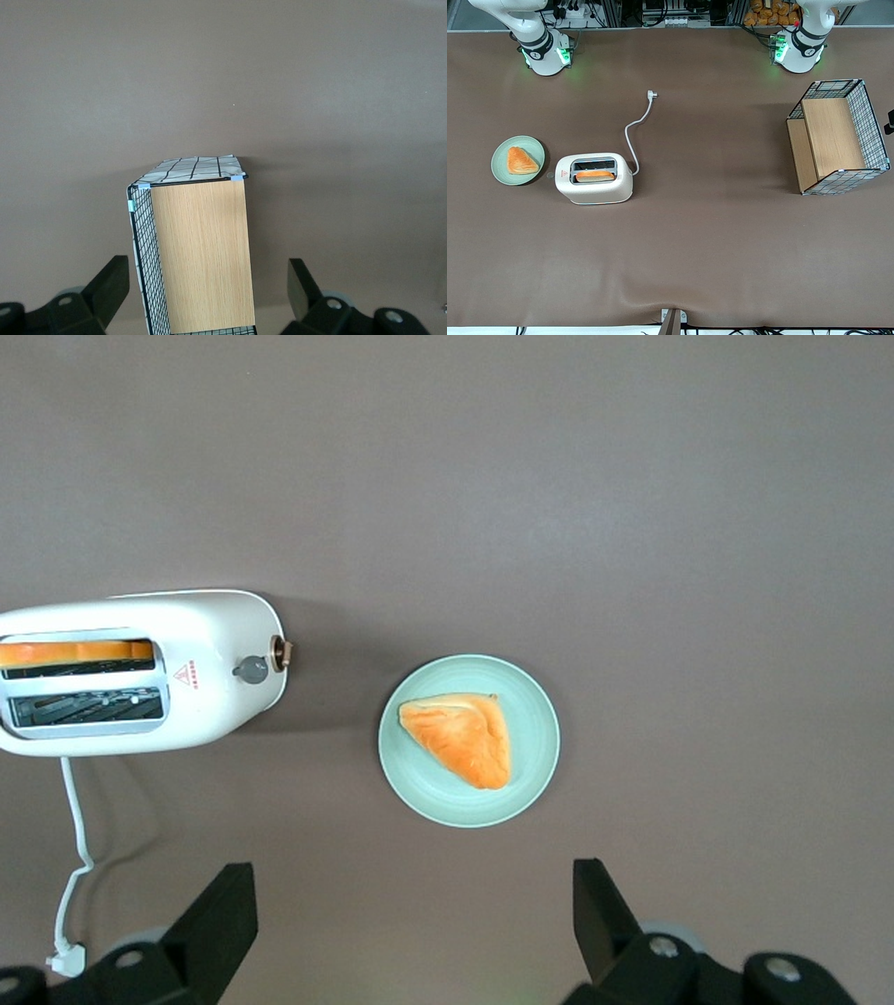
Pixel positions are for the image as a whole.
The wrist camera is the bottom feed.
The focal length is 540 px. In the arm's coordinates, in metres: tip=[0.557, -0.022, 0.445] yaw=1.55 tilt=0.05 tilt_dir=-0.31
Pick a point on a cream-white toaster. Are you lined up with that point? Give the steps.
Cream-white toaster: pixel (134, 691)
Where the gripper would land: (452, 647)
Error right in the image ≈ -0.269 m
Error up in the image ≈ -0.015 m
Image right, in the arm's axes = (cos(yaw), sin(yaw)) = (cos(1.55), sin(1.55)) = (0.021, 1.000)
Image up, in the arm's axes = (-sin(yaw), cos(yaw)) = (-1.000, 0.021)
Move = error right × image right + error up × image up = -0.269 × (0.021, 1.000) + (-0.015) × (-1.000, 0.021) = (0.009, -0.269) m
Goal = tip + move = (0.557, -0.022) + (0.009, -0.269) = (0.566, -0.291) m
Length of the move = √(0.009² + (-0.269)²) = 0.269 m
Lined up (within 0.02 m)? 0.269 ≥ 0.02, so no
